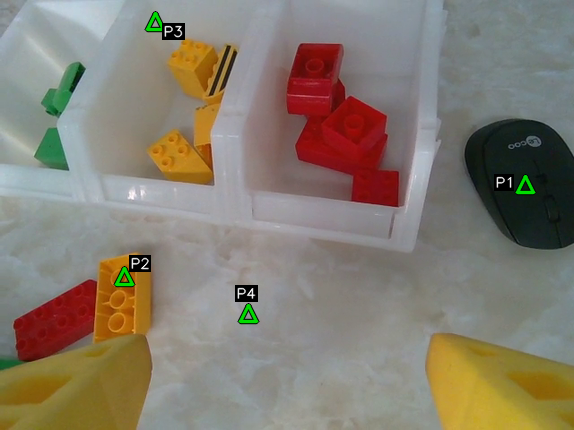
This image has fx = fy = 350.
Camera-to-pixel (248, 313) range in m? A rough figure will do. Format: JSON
{"result_m": 0.25}
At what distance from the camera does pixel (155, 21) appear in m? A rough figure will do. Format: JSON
{"result_m": 0.30}
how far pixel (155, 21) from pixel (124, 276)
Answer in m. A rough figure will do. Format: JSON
{"result_m": 0.22}
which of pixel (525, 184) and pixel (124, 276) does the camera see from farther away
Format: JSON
{"result": "pixel (124, 276)"}
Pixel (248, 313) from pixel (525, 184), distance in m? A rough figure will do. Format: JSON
{"result_m": 0.20}
